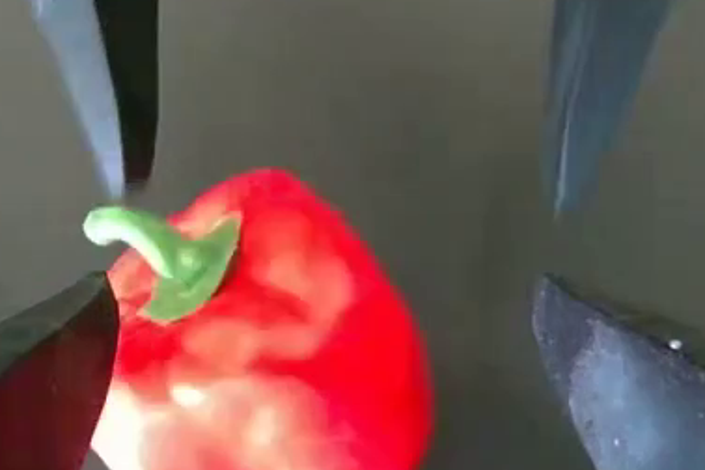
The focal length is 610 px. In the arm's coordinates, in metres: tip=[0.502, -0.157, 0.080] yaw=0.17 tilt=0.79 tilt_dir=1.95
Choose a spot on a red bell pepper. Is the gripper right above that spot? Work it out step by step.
Red bell pepper: pixel (263, 429)
Where the gripper would land: (336, 308)
Error right in the picture ≈ -0.015 m
Error up in the picture ≈ -0.022 m
Picture right, in the arm's axes = (cos(yaw), sin(yaw)) = (cos(0.17), sin(0.17)) = (0.986, 0.169)
Picture up, in the arm's axes = (-sin(yaw), cos(yaw)) = (-0.169, 0.986)
Move = error right · picture right + error up · picture up = -0.015 · (0.986, 0.169) + (-0.022) · (-0.169, 0.986) = (-0.011, -0.024) m
Target = tip + move = (0.502, -0.157) + (-0.011, -0.024) = (0.491, -0.181) m
Distance to move = √((-0.011)² + (-0.024)²) = 0.026 m
Lined up (within 0.02 m)? 0.026 ≥ 0.02, so no
